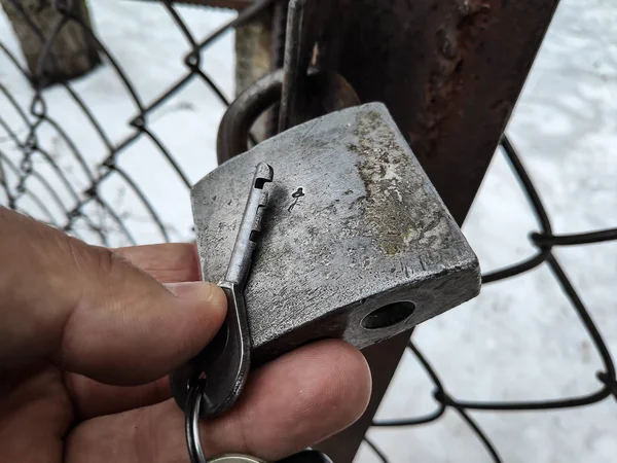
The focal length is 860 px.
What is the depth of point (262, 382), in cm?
19.9
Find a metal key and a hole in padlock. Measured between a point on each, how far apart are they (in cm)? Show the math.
Metal key: at (234, 333), depth ~ 19.2 cm
Hole in padlock: at (388, 315), depth ~ 20.1 cm
Offset in the image plane ~ 3.5 cm
Depth offset = 20.1 - 19.2 = 0.9 cm
Total distance = sqrt(offset in the image plane**2 + depth offset**2) = sqrt(3.5**2 + 0.9**2) = 3.6 cm
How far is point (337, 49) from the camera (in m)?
0.203
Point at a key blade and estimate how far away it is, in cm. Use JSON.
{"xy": [249, 226], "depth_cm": 19.3}
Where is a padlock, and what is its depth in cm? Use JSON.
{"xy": [337, 235], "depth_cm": 18.7}
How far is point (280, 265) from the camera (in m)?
0.191
